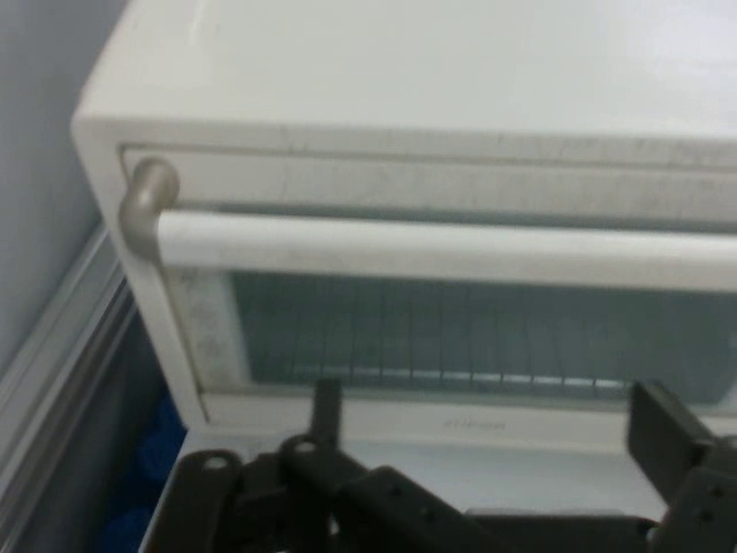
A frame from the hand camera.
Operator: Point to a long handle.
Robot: <449, 249>
